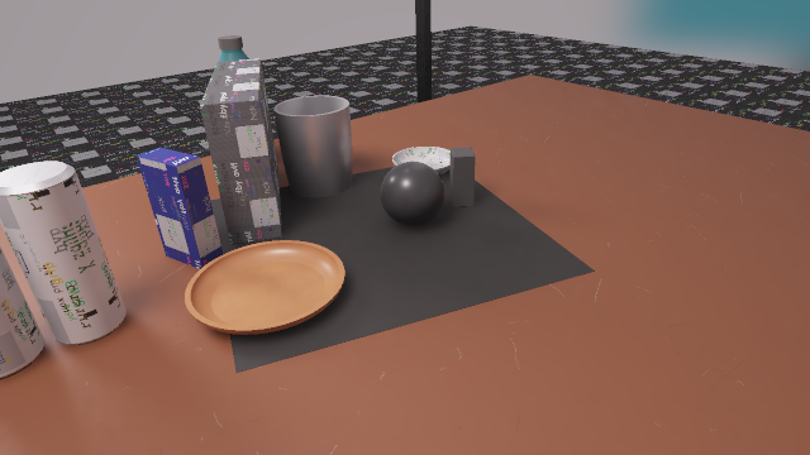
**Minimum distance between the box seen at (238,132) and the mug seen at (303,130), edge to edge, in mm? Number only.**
8

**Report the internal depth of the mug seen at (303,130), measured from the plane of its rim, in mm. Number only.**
95

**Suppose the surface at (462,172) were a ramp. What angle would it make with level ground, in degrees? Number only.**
90

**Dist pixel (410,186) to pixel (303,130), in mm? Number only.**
150

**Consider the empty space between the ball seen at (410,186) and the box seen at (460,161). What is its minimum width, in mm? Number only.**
22

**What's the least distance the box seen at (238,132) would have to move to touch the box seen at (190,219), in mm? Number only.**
22

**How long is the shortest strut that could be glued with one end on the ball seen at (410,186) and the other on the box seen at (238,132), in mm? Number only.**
104

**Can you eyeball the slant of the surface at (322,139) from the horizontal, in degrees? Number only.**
89

